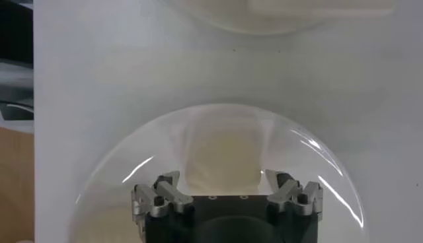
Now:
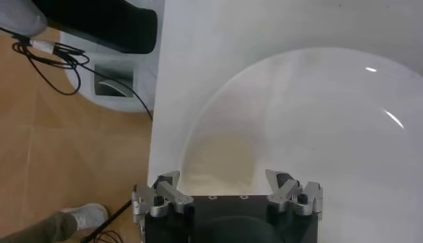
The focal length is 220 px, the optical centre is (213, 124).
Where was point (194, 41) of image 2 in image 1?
[77, 94]
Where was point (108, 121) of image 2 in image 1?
[31, 144]
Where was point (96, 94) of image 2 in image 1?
[5, 119]
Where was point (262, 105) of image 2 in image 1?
[159, 167]
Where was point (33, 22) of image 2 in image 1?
out of view
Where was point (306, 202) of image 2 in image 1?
on the gripper
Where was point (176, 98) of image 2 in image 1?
[62, 163]
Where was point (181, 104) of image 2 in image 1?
[69, 168]
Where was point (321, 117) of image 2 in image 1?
[222, 173]
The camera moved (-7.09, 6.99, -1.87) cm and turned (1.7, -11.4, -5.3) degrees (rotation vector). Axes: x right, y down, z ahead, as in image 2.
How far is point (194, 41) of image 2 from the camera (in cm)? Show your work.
In image 1: (77, 94)
Lens distortion: small
Corrected for the turn = (77, 94) rotated by (-1.7, 11.4, 5.3) degrees = (134, 94)
Parallax in x = 134 - 194 = -60 px
Pixels from centre = 134 - 213 = -79 px
Depth = (focal length * move right - pixels from centre * move ahead) / parallax = (220 * (-7.09) - (-79) * (-1.87)) / (-60) = (-1559.8 - 147.73) / (-60) = -1707.53 / (-60) = 28.5 cm
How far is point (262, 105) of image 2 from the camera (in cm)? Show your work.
In image 1: (159, 167)
Lens distortion: small
Corrected for the turn = (159, 167) rotated by (-1.7, 11.4, 5.3) degrees = (200, 169)
Parallax in y = 169 - 105 = 64 px
Pixels from centre = 169 - 124 = 45 px
Depth = (focal length * move down - pixels from centre * move ahead) / parallax = (220 * 6.99 - 45 * (-1.87)) / 64 = (1537.8 - (-84.15)) / 64 = 1621.95 / 64 = 25.3 cm
